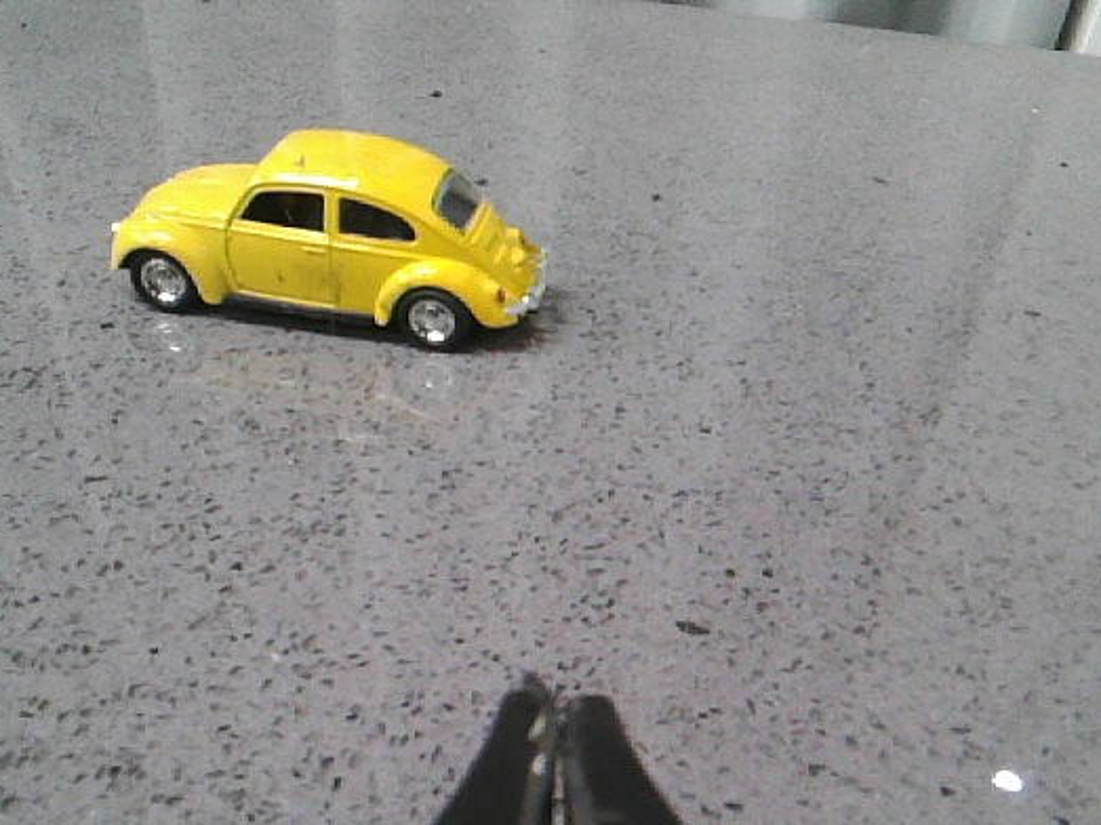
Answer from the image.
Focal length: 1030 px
The object referred to as the yellow beetle is roughly 10.3 centimetres long.
The estimated width of the yellow beetle is 4.7 centimetres.
In camera coordinates, the yellow beetle has a depth of 25.0 centimetres.
